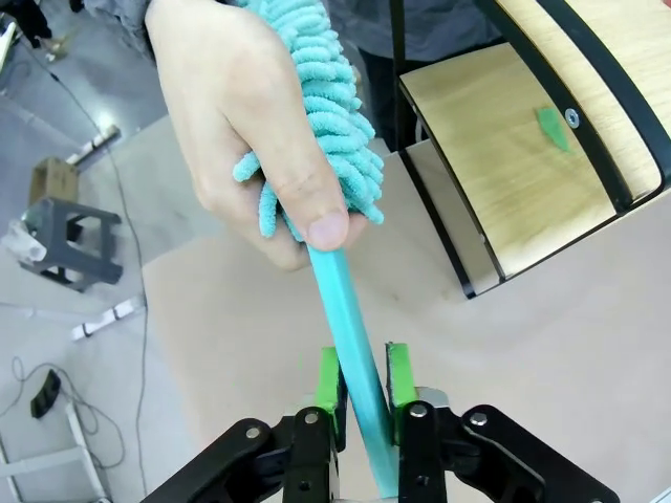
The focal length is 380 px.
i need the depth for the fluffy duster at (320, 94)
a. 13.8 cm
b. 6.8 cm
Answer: a. 13.8 cm
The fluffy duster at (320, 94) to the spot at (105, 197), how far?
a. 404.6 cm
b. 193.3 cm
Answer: b. 193.3 cm
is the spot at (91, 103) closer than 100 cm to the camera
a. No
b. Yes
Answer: a. No
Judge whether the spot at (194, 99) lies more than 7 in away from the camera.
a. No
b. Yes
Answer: a. No
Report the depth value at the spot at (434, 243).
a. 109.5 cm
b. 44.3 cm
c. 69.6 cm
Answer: b. 44.3 cm
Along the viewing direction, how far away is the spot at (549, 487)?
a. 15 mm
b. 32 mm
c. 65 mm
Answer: c. 65 mm
